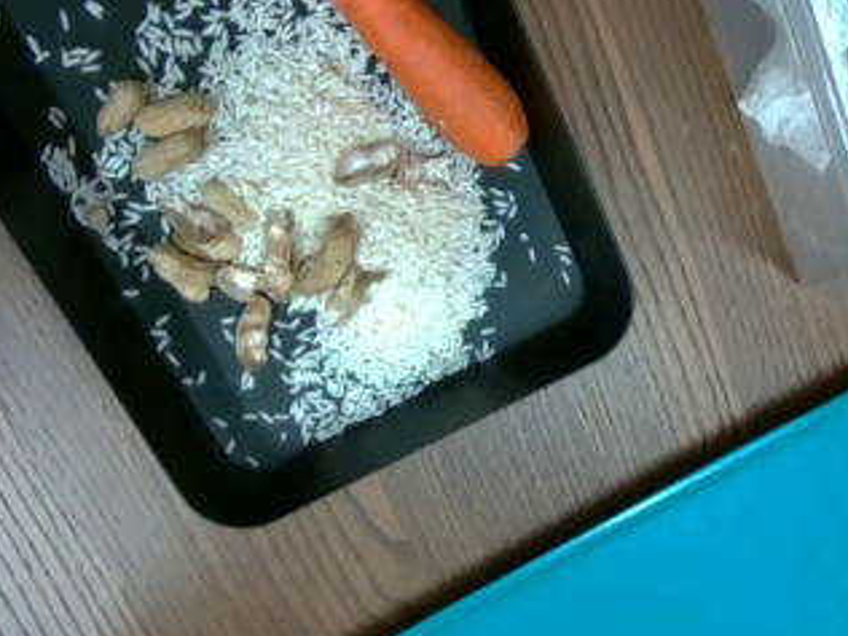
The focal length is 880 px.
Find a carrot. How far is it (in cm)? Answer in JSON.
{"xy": [454, 84], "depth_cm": 31.0}
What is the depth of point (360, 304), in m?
0.34
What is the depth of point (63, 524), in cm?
35.5
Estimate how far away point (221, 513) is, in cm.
33.5
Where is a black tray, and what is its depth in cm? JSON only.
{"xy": [245, 473], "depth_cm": 35.9}
